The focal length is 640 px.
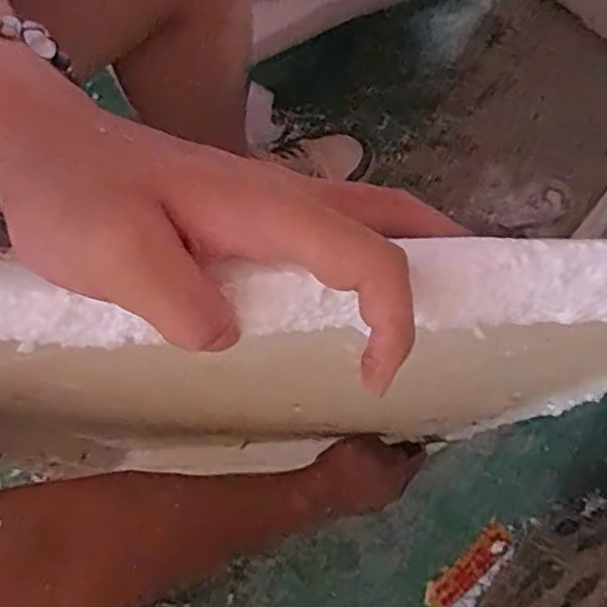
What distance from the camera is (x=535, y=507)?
778mm

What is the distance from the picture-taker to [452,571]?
0.74 meters

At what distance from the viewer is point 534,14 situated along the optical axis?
0.90 meters

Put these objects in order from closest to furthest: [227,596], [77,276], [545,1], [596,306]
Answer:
[77,276], [596,306], [227,596], [545,1]

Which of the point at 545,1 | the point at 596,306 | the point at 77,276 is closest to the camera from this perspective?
the point at 77,276

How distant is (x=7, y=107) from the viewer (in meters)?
0.22

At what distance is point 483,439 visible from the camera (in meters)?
0.79

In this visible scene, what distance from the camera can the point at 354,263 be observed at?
20.5 centimetres

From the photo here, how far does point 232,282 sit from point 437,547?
0.63 m

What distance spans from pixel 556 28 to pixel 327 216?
867 mm

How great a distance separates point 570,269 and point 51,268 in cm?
17.5

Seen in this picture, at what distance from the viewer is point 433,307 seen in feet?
0.78

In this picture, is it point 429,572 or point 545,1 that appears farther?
point 545,1

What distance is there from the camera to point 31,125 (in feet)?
0.70

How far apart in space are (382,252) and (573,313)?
0.292 feet

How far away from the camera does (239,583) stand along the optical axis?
2.442ft

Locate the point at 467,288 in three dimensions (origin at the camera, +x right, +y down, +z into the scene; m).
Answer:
(0.058, -0.006, 0.227)

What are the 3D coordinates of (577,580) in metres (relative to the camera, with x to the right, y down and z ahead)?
(0.233, 0.232, 0.568)

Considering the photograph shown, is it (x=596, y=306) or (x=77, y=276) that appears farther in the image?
(x=596, y=306)

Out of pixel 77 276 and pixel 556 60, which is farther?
pixel 556 60

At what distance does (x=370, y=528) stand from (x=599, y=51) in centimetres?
72.2

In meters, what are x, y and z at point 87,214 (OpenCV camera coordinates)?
(-0.064, -0.027, 0.188)

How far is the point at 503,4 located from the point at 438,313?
0.84 meters
